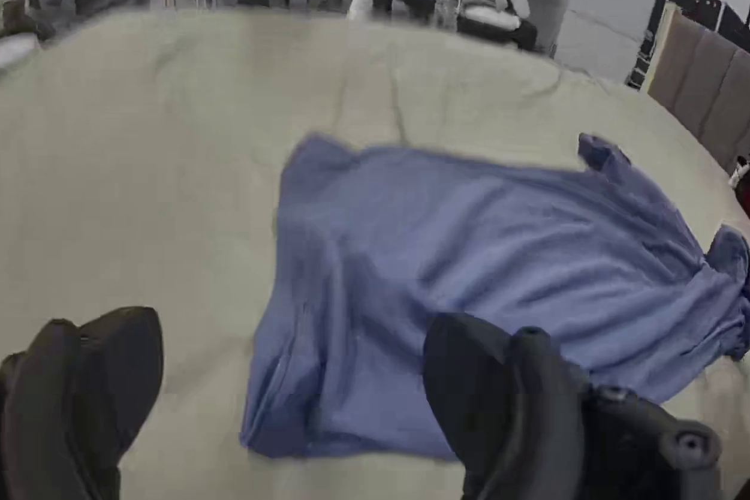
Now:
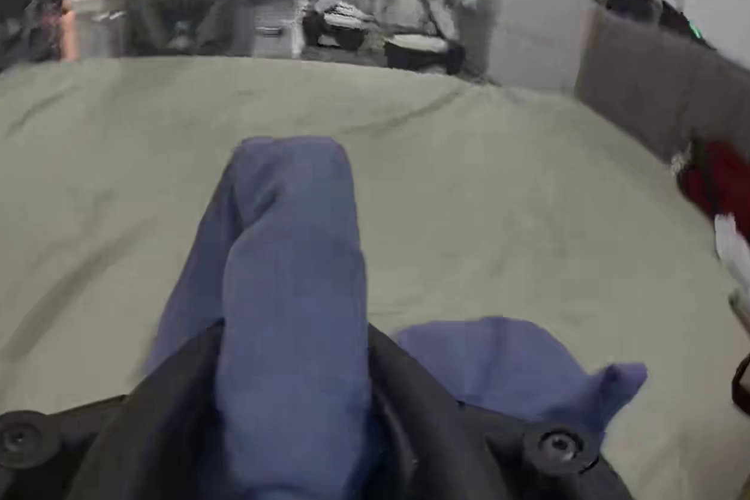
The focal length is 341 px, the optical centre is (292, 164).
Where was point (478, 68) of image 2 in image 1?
[549, 50]
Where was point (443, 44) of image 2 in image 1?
[516, 21]
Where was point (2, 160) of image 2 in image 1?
[162, 103]
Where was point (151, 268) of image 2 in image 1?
[406, 216]
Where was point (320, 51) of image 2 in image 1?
[391, 17]
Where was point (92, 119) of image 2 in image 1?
[249, 67]
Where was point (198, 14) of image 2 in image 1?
out of view
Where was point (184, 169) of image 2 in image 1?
[382, 126]
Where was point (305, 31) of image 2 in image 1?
out of view
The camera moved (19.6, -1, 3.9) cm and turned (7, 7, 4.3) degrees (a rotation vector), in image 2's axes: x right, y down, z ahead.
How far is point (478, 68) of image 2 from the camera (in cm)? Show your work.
Same point in image 1: (549, 50)
Lens distortion: too large to triangulate
Estimated depth: about 286.5 cm
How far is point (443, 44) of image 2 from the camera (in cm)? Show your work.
Same point in image 1: (516, 21)
Lens distortion: too large to triangulate
Estimated depth: about 262.1 cm
